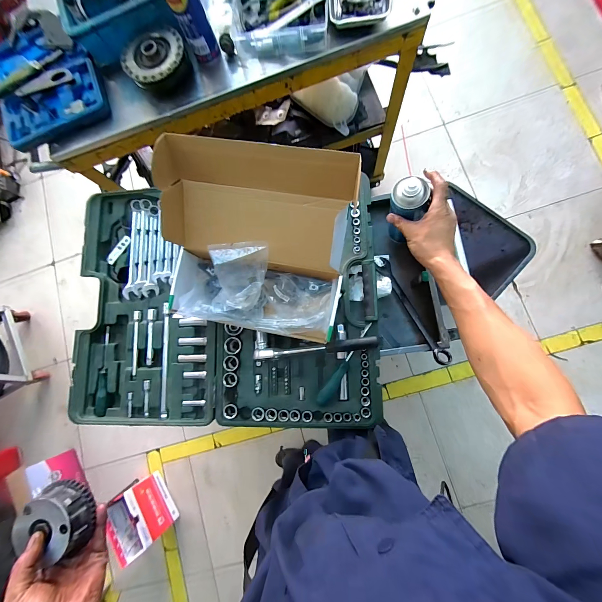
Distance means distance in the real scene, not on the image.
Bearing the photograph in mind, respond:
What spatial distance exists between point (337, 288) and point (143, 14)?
29.29 inches

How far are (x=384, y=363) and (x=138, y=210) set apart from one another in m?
1.19

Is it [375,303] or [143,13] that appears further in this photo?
[143,13]

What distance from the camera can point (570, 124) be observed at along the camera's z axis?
1.34 m

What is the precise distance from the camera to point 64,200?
61.03 inches

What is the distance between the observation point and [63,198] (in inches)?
60.98

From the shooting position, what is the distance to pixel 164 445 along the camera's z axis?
1.40 m

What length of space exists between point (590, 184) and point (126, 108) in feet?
6.19

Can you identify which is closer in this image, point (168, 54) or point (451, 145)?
point (168, 54)

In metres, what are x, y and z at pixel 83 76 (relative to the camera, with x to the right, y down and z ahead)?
(-0.517, -0.533, 0.657)

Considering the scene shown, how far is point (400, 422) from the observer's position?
133.8cm

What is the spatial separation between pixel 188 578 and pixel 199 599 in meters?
0.09

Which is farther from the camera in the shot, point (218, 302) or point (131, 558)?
point (131, 558)

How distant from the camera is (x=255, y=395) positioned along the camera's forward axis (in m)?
0.56

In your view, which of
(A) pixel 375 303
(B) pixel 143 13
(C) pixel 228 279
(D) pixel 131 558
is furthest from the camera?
(D) pixel 131 558

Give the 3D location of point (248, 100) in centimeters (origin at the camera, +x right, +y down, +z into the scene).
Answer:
(-13.2, -50.4, 69.6)

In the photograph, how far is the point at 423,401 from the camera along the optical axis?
131.0cm

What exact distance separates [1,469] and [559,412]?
74.89 inches

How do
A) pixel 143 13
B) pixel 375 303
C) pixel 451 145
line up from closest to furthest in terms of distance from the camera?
pixel 375 303 < pixel 143 13 < pixel 451 145

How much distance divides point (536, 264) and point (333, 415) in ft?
4.55

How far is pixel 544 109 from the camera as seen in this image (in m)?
1.37

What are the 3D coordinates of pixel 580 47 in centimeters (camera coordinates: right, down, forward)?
(142.3, -129.2, 140.7)

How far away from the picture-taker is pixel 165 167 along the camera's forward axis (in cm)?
44.6
